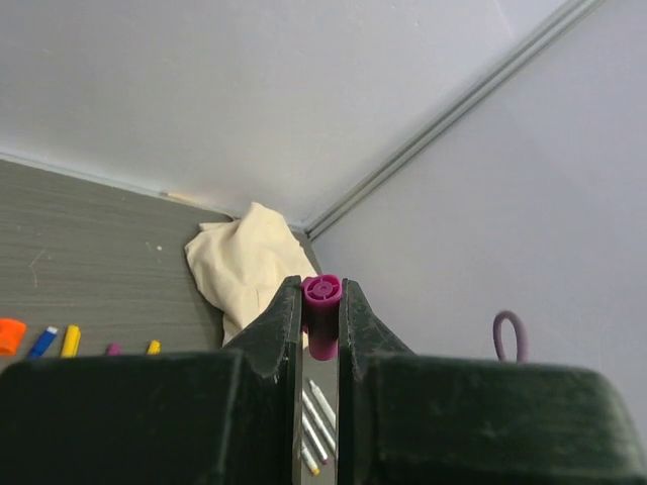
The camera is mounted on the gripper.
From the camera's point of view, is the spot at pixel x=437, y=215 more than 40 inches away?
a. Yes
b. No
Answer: b.
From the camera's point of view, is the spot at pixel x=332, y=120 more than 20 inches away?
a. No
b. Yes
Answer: b.
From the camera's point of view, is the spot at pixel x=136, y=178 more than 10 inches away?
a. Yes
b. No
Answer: a.
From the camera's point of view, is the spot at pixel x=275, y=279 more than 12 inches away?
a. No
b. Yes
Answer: b.
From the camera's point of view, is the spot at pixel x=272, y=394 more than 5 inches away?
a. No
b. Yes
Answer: a.
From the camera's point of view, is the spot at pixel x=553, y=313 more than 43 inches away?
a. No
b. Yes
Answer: a.
